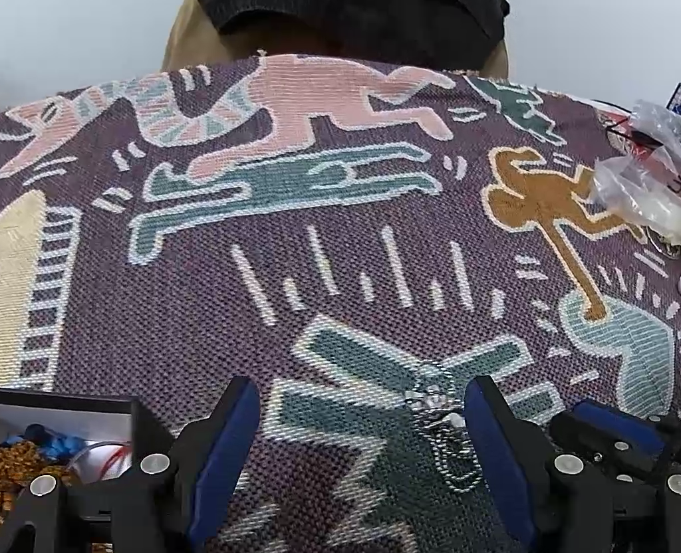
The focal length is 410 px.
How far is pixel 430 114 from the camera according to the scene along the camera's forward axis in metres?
0.373

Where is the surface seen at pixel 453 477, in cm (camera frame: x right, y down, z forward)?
(5.2, 9.4, 16.9)

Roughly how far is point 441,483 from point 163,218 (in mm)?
227

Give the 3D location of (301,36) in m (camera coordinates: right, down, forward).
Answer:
(-0.057, -0.331, 0.494)

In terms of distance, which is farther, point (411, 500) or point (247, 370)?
point (247, 370)

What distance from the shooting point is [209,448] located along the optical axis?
0.086 meters

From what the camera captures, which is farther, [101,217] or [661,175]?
[661,175]

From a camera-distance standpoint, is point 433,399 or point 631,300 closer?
point 433,399

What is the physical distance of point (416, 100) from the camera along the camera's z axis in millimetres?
385

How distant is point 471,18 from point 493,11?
0.061 m

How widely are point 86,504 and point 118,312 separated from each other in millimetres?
161

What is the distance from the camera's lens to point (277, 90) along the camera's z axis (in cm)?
34.4

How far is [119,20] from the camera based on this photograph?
114.4 cm

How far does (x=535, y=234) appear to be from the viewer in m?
0.283

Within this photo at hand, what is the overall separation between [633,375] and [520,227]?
13.8cm

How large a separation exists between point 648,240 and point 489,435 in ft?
1.119

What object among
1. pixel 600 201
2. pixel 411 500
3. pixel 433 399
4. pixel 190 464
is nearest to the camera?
pixel 190 464

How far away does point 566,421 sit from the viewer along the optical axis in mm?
175

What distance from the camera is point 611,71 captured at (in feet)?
2.482

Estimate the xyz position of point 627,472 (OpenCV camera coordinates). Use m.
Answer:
(0.112, 0.078, 0.118)

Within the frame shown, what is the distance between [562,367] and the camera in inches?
8.45

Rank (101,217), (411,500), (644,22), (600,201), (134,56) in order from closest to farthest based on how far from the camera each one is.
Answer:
(411,500)
(101,217)
(600,201)
(644,22)
(134,56)

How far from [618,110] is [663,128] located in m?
0.247
